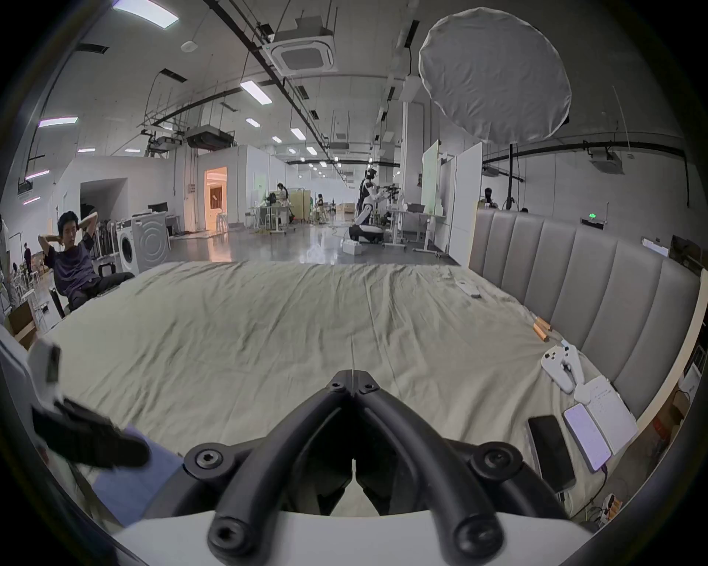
3D distance between the point at (332,116) and the point at (387,384) = 852 centimetres
measured depth of the point at (503,224) = 75 centimetres
the point at (350,180) distance to camera = 668 centimetres
depth to the point at (447,112) = 87 centimetres
depth diff the point at (332,272) - the point at (316,361) = 51 centimetres
